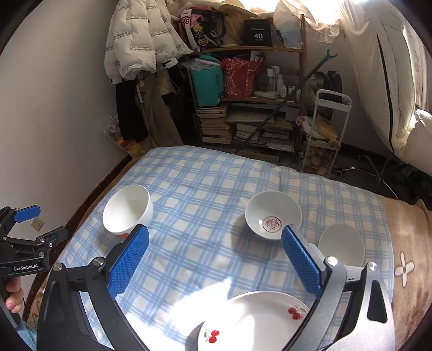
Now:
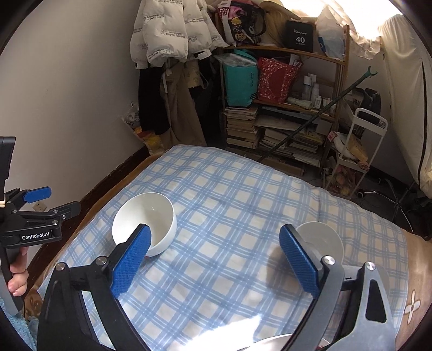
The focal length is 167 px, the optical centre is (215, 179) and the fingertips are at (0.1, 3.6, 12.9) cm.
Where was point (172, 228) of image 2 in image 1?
[148, 211]
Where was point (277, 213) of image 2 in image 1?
[239, 190]
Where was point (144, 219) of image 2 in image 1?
[128, 208]
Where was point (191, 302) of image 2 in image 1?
[169, 271]
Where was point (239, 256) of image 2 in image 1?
[206, 227]
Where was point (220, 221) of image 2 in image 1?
[190, 202]
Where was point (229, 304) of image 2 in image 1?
[201, 269]
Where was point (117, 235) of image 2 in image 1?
[107, 224]
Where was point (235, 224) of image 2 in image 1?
[202, 203]
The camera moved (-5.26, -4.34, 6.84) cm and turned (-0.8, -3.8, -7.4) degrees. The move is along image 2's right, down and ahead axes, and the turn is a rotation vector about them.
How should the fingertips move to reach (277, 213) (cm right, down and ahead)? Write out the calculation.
In image 1: (239, 190)
Lens distortion: too large to triangulate
Depth ≈ 33.8 cm
Right of the camera ≈ 13.6 cm
Down from the camera ≈ 7.4 cm
Offset = (right, down, depth) - fingertips = (13.6, 7.4, 33.8) - (0.1, 3.6, 12.9) = (13.5, 3.8, 20.9) cm
If I closed now, would that point be between the fingertips? no
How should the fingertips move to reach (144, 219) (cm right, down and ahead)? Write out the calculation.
In image 1: (128, 208)
Lens distortion: large, but it mostly cancels out here
Corrected for the turn = (128, 208) rotated by (0.8, 3.8, 7.4) degrees = (139, 194)
Disparity in y = 194 - 219 = -25 px
Pixels from centre = 194 - 179 = 15 px
Depth = (focal length * move down - pixels from centre * move ahead) / disparity = (167 * (-4.34) - 15 * 6.84) / (-25) = (-724.78 - 102.6) / (-25) = -827.38 / (-25) = 33.1 cm
Right of the camera ≈ -15.4 cm
Down from the camera ≈ 8.6 cm
Offset = (right, down, depth) - fingertips = (-15.4, 8.6, 33.1) - (0.1, 3.6, 12.9) = (-15.5, 5.0, 20.2) cm
If I closed now, would that point be between the fingertips? no
